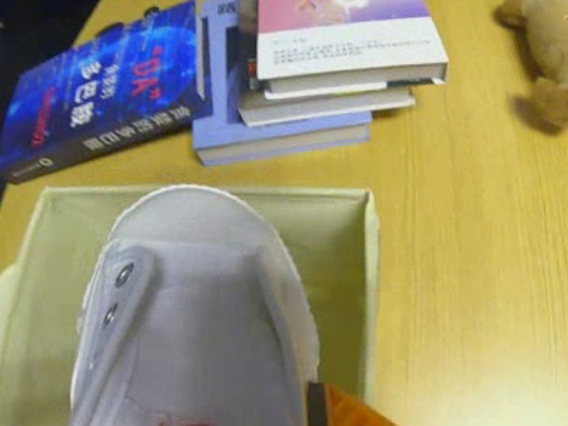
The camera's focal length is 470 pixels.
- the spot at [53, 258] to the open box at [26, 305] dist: 0.041 m
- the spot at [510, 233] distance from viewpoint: 0.370 m
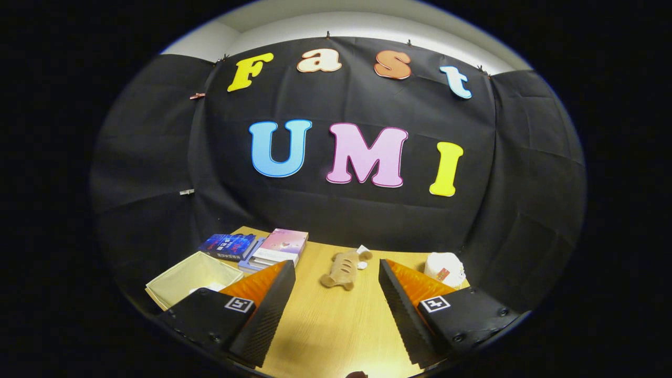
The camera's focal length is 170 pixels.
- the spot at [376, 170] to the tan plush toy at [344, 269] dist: 0.496 m
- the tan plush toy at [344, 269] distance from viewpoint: 0.538 m
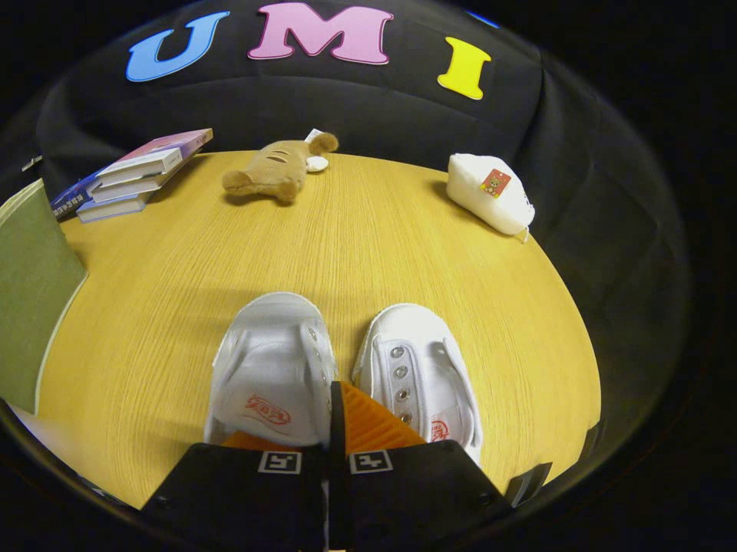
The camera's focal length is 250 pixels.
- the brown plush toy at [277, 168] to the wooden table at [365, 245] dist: 0.193 m
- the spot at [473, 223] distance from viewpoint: 0.418 m
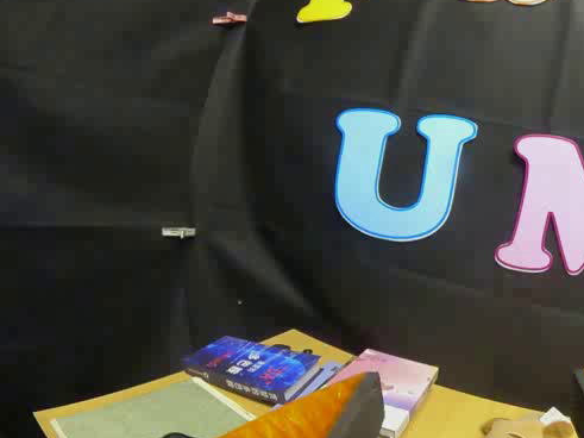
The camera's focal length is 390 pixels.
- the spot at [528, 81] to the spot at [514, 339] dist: 0.630 m
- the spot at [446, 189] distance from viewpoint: 0.754 m
